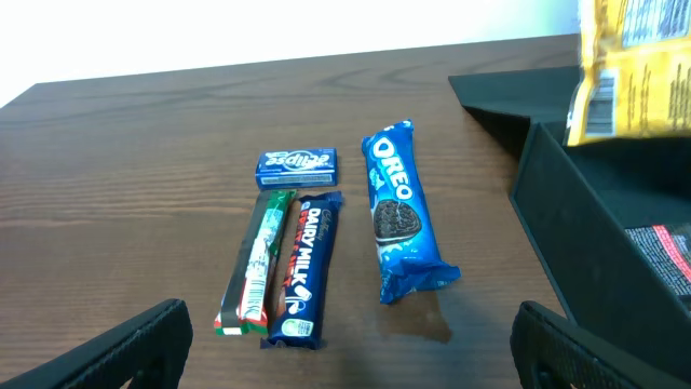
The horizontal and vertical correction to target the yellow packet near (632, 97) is 17.6 cm to the right and 3.2 cm up.
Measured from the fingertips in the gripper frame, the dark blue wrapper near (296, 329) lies 3.3 cm to the left, 10.3 cm down and 9.3 cm forward.
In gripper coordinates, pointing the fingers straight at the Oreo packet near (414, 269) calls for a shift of 4.3 cm to the right and 7.2 cm down.
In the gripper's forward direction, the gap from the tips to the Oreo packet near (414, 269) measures 11.4 cm.
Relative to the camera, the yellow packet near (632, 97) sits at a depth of 21.5 cm.
